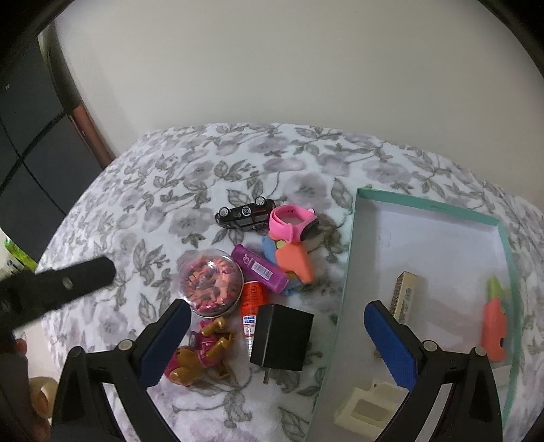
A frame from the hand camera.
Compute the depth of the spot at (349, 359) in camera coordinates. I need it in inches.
around 6.0 in

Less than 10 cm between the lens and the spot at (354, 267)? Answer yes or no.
no

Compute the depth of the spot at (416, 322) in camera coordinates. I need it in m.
around 0.155 m

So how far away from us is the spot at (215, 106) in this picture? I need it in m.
around 0.455 m

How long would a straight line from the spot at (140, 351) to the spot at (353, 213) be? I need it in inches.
around 8.1 in

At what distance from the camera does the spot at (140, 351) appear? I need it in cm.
around 6.1 cm

